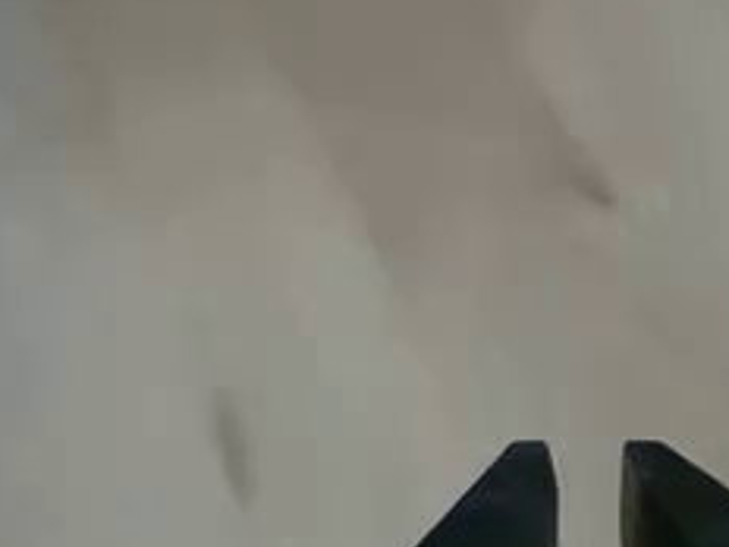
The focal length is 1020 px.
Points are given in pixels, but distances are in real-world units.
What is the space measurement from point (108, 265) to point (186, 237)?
0.02m

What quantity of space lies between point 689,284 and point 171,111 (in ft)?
0.43

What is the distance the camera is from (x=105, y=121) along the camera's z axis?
0.26m

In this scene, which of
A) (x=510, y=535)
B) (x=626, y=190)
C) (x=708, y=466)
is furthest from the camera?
(x=626, y=190)

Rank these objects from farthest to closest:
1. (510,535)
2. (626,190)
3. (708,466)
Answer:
(626,190), (708,466), (510,535)

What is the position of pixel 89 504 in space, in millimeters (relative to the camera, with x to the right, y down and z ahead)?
(-58, 49, 222)

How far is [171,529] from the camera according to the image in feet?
0.71

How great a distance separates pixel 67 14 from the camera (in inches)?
10.86

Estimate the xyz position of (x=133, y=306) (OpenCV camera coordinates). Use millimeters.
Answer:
(-52, 8, 238)

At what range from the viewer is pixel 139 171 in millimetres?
252

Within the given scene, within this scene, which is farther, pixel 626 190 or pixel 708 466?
pixel 626 190

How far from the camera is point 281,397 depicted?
22.2 cm

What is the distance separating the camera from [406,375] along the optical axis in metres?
0.22

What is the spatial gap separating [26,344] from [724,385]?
0.508 feet

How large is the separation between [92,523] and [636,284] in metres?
0.13

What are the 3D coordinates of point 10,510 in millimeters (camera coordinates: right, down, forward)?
(-75, 51, 225)

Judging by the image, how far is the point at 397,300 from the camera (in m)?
0.23

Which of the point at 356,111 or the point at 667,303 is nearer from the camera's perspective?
the point at 667,303

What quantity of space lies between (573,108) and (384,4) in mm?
57

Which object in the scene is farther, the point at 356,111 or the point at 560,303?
the point at 356,111

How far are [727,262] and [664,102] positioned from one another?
0.140 feet

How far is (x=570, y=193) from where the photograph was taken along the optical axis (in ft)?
0.75

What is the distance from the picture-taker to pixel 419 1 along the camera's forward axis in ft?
0.84
